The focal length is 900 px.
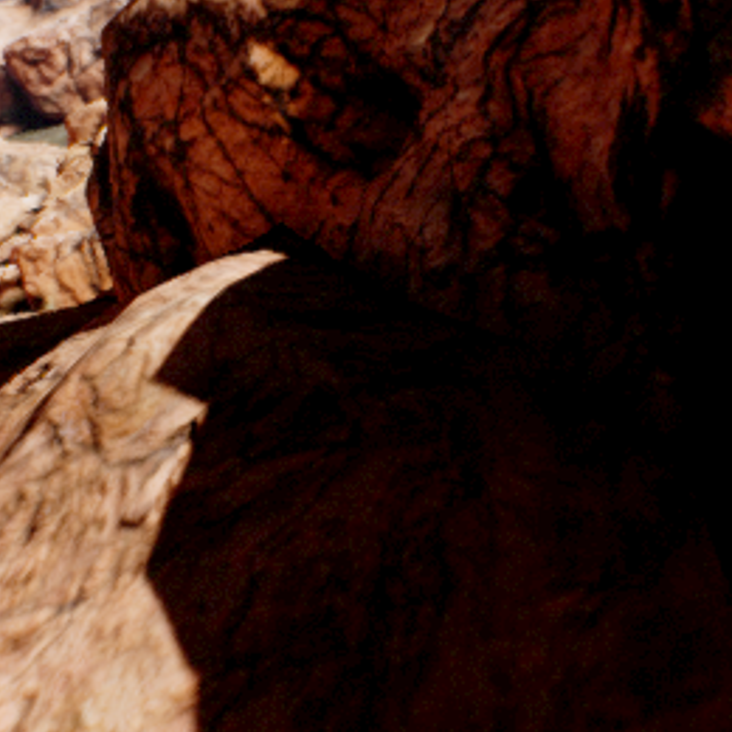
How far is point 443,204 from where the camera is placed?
11977mm

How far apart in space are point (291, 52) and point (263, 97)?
844 millimetres

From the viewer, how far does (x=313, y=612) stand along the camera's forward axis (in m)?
7.25

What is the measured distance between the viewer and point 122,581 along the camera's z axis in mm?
8307

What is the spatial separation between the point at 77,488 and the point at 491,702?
5.36 metres

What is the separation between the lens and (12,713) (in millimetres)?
7620

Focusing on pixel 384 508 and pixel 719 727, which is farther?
pixel 384 508

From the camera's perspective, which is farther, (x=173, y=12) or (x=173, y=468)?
(x=173, y=12)

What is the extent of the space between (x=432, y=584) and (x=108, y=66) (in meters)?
14.6

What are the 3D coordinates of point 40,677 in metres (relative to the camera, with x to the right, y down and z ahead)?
(-2.78, 2.62, 7.82)

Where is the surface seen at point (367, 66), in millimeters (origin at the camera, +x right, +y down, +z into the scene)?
(2, -4680, 13722)

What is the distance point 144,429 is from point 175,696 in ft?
11.6

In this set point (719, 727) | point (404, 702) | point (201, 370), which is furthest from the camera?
point (201, 370)

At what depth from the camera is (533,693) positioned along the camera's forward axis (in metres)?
6.27

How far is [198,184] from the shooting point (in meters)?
16.0

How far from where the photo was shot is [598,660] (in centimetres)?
630

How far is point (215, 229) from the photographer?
53.3 feet

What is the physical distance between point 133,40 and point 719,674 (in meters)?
15.2

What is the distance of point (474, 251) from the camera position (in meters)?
11.4

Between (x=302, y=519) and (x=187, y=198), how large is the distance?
9905mm

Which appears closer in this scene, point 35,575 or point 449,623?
point 449,623

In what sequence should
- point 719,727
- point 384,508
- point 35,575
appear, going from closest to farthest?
1. point 719,727
2. point 384,508
3. point 35,575

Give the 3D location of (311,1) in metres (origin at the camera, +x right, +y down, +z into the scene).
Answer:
(-0.89, -5.83, 14.01)
